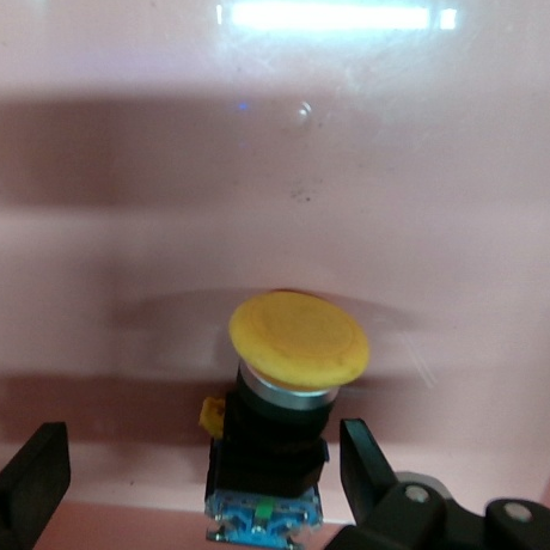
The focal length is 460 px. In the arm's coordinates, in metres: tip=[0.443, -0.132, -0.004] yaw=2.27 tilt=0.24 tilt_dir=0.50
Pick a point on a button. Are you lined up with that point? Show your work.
Button: at (298, 382)
Going straight down, the gripper lands at: (205, 433)
Offset right in the picture ≈ 0.028 m
Offset up in the picture ≈ 0.040 m
Picture right, in the arm's axes = (cos(yaw), sin(yaw)) = (cos(2.27), sin(2.27)) = (-0.644, 0.765)
Picture up, in the arm's axes = (-sin(yaw), cos(yaw)) = (-0.765, -0.644)
Move = offset right · picture right + offset up · picture up = 0.028 · (-0.644, 0.765) + 0.040 · (-0.765, -0.644) = (-0.049, -0.004) m
Target = tip + move = (0.443, -0.132) + (-0.049, -0.004) = (0.394, -0.136) m
Length of the move = √((-0.049)² + (-0.004)²) = 0.049 m
Lined up (within 0.02 m)? 0.049 ≥ 0.02, so no
